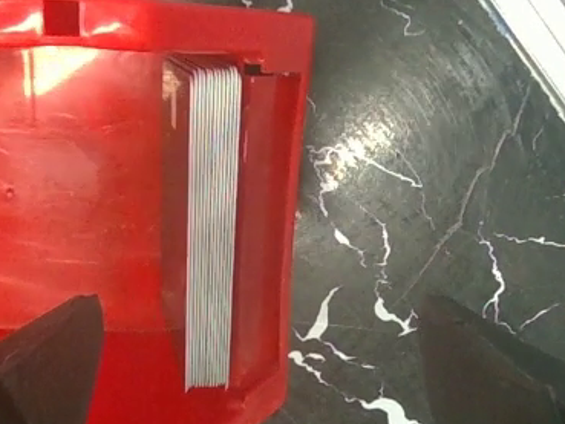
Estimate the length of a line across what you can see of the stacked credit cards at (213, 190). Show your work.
Actual size: about 8.4 cm
Edge pixels: (210, 386), (215, 70)
Apparent size = sqrt((215 - 210)^2 + (386 - 70)^2) = 316 px
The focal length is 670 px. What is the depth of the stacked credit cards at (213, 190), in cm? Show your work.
Depth = focal length * actual size / apparent size = 670 * 8.4 / 316 = 17.8 cm
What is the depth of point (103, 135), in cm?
21.1
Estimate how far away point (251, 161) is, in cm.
16.8
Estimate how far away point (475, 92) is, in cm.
21.8
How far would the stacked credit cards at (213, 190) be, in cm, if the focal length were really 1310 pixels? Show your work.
Depth = focal length * actual size / apparent size = 1310 * 8.4 / 316 = 34.8 cm
